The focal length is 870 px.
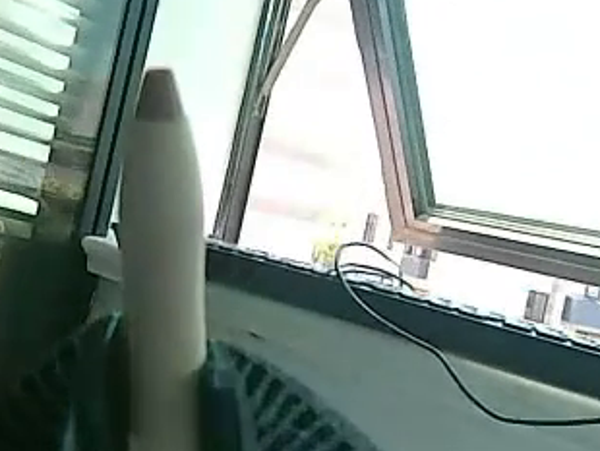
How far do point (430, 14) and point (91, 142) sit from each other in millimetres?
416

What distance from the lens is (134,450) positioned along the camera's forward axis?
0.119 m

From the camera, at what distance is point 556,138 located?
0.954 meters

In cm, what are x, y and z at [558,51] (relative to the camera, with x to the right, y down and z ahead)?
(25.8, -17.6, 90.1)

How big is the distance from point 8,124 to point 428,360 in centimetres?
42.8

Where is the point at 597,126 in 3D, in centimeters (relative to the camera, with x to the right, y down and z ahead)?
(30.0, -10.1, 91.7)

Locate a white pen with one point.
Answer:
(163, 281)

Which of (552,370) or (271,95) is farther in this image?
(271,95)

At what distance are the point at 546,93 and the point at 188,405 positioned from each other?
874 millimetres

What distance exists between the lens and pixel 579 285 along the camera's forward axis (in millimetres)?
975

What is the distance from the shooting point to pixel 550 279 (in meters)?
0.997

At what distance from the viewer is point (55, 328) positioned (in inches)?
30.63

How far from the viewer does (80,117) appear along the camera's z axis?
0.778m

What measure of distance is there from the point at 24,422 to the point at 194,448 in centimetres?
2.6

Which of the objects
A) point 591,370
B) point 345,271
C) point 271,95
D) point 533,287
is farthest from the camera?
point 533,287

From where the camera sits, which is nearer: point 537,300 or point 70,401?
point 70,401

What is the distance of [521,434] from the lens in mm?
513

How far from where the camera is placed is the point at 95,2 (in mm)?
773
